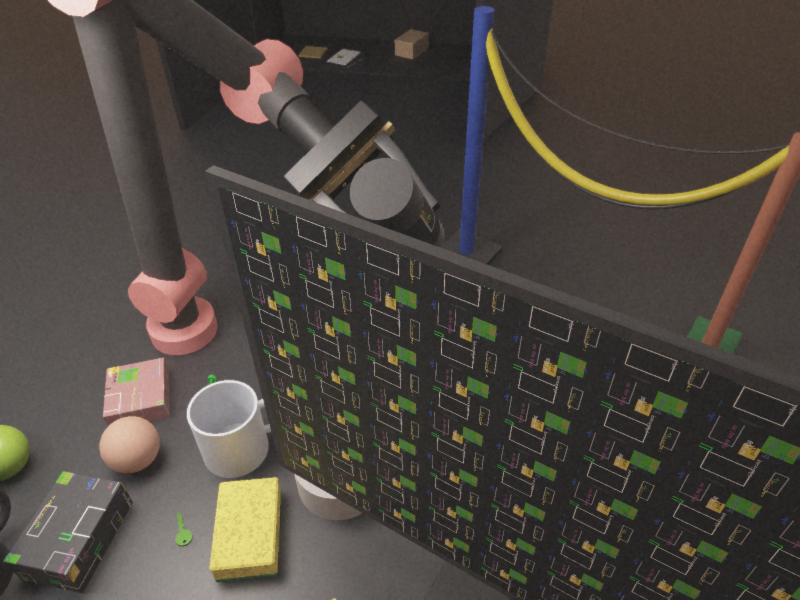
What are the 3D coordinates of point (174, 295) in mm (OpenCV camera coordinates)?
(-298, -6, 856)

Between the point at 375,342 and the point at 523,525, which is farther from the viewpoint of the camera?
the point at 523,525

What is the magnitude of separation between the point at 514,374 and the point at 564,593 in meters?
0.230

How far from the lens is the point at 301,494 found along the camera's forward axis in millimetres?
741

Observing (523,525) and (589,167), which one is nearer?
(523,525)

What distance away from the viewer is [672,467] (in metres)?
0.355

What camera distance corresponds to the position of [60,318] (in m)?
0.987

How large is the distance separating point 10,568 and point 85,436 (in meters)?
0.186

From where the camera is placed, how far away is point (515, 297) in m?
0.342

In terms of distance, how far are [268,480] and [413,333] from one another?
0.416 meters

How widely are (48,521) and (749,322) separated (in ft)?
3.138

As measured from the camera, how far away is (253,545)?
2.252 ft

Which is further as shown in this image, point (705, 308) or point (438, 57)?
point (438, 57)

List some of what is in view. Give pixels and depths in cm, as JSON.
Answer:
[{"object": "box", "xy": [70, 532], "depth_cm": 68.5}, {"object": "bottle", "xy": [395, 201], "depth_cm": 58.0}]

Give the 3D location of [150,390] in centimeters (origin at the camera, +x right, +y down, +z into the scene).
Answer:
(-32.6, 11.8, 84.5)

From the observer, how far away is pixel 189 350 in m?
0.923

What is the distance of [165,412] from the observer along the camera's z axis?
33.06 inches

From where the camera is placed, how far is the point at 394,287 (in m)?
0.389
